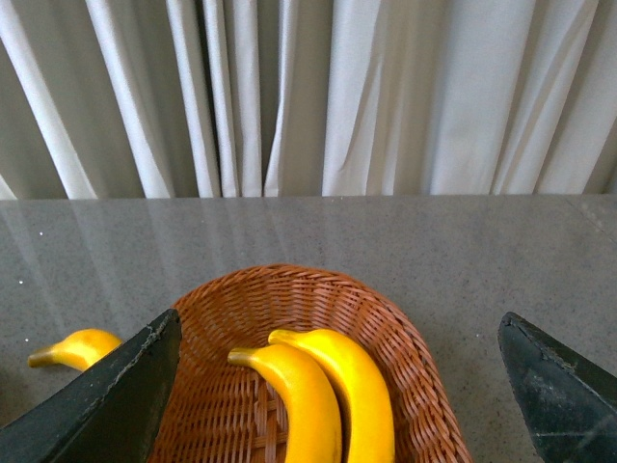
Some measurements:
What distance is the spot at pixel (210, 336) from the camera at in cm? Leave out the unit. 36.5
Tell me the distance from the viewpoint to the spot at pixel (156, 390). I need it in cm. Leave out the unit. 8.5
Tell me how far it is between the spot at pixel (156, 390) and the spot at pixel (269, 49). I need it in cm. Leave out the unit. 54.7
Which has the larger depth value, the spot at pixel (269, 49) or the spot at pixel (254, 408)? spot at pixel (269, 49)
Estimate the real-world distance between the spot at pixel (489, 176) and the spot at pixel (179, 110). I need it in cm. Leave out the unit. 51.1
Checking: how far is the spot at pixel (254, 408) from the spot at pixel (81, 297) in cm? Leave out the unit. 27.6
Could you check which is nearer to the camera, the spot at pixel (81, 297) or the spot at pixel (179, 110)? spot at pixel (81, 297)
How far away from the viewer does the spot at pixel (489, 176) sit in cm? Leave out the unit. 62.5
